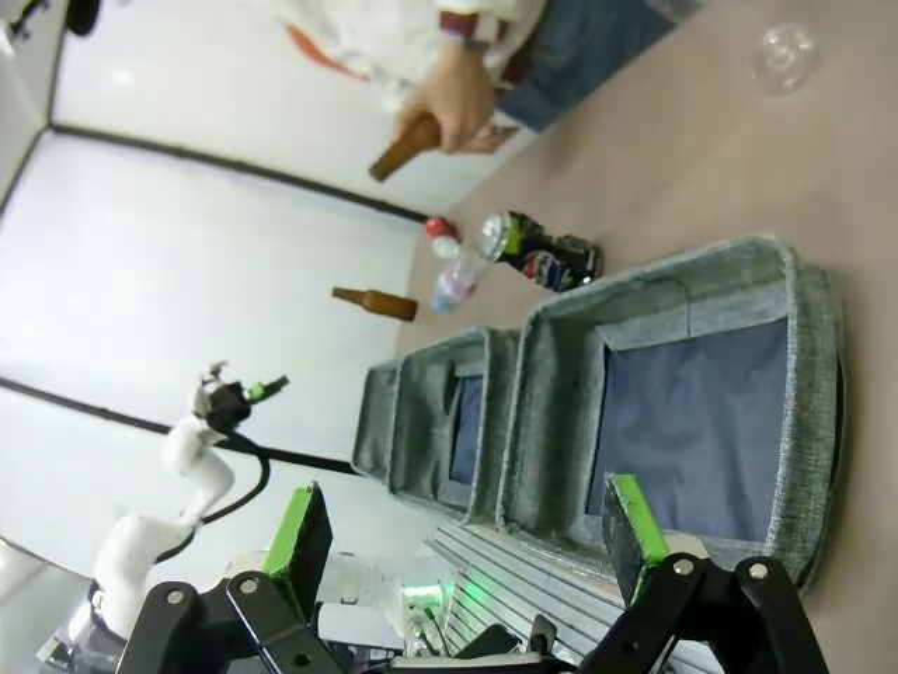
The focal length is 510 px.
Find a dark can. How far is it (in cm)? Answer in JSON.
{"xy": [559, 263], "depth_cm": 53.2}
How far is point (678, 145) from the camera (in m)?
0.45
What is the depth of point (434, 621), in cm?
93.8
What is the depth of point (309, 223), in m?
1.75
